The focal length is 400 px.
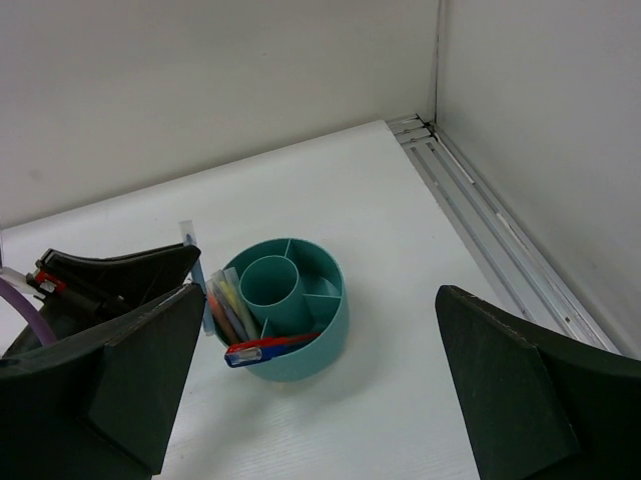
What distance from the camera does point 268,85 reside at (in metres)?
0.639

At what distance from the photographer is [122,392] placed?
3.59 inches

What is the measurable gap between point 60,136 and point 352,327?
1.767ft

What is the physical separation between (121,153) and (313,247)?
0.417 metres

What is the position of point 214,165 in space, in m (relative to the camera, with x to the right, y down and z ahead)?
(-0.189, -0.135, 0.729)

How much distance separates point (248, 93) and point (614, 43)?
0.480 m

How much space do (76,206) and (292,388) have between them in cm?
54.6

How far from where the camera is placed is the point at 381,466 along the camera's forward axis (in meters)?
0.384

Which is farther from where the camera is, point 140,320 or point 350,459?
point 350,459

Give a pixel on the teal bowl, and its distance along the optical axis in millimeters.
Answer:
(323, 339), 387 millimeters

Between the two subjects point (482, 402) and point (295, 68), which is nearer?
point (482, 402)

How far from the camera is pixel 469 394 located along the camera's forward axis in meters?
0.116

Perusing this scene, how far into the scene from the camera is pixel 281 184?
665 millimetres

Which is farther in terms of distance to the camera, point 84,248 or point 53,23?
point 84,248

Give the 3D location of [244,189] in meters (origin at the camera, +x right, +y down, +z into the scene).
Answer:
(-0.123, -0.083, 0.672)

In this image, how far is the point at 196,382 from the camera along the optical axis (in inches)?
18.50

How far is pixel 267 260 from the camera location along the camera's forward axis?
42.1cm

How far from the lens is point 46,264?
28.6cm
